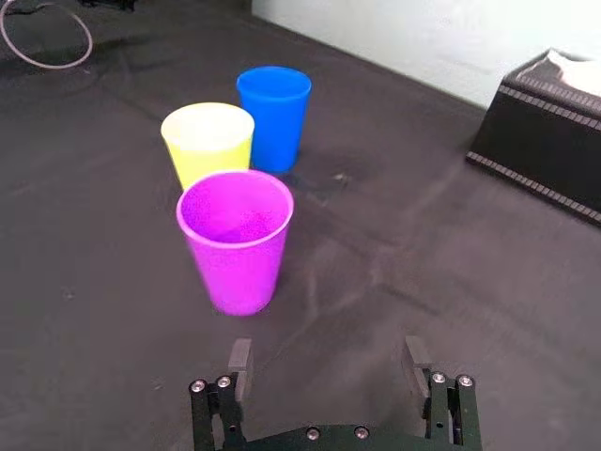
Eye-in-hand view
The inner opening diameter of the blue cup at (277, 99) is 6.1 cm.
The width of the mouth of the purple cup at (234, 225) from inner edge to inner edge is 6.0 cm.
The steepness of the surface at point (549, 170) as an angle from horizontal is 89 degrees.
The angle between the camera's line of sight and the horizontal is 45 degrees.
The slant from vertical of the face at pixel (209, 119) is 27 degrees.
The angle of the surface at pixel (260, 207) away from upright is 3 degrees.
